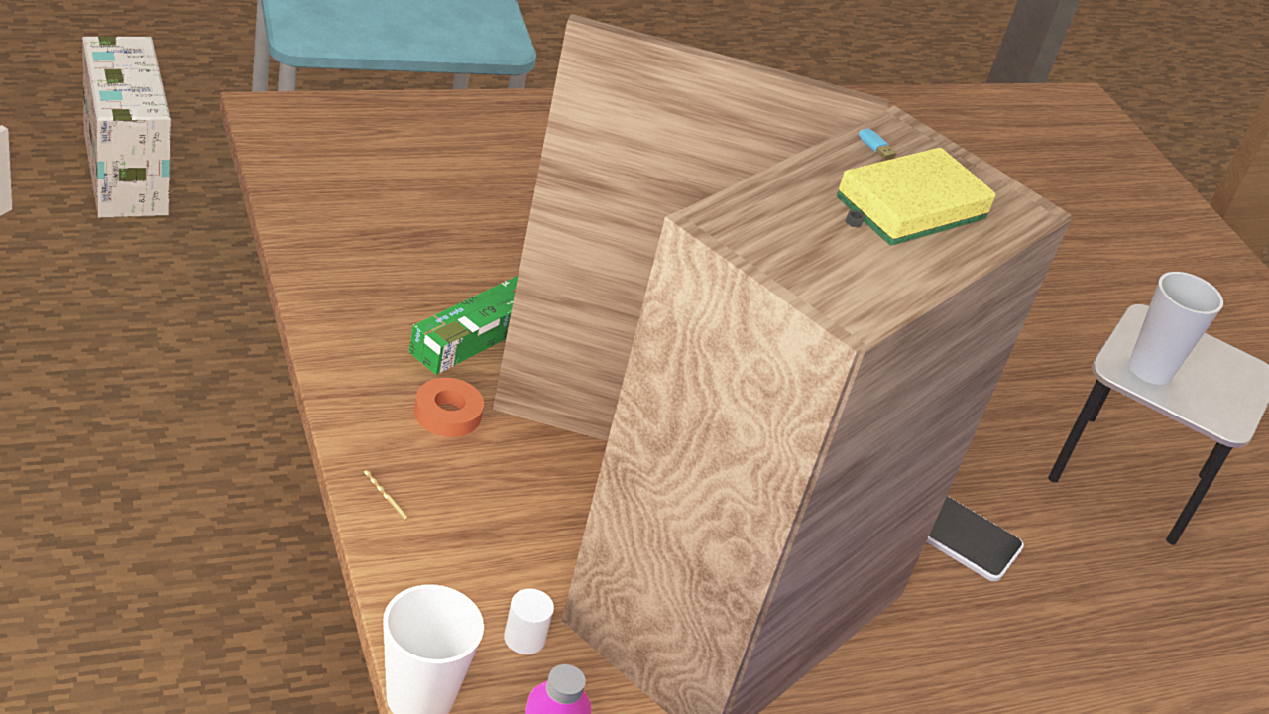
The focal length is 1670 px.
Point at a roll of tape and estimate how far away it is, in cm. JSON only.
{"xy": [448, 418], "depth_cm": 169.5}
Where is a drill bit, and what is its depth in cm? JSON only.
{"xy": [388, 497], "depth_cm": 161.7}
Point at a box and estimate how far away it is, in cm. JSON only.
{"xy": [464, 328], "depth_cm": 177.4}
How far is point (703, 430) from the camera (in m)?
1.315
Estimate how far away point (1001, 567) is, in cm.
170.5
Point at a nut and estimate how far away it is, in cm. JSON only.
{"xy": [855, 218], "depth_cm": 129.0}
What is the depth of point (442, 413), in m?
1.700
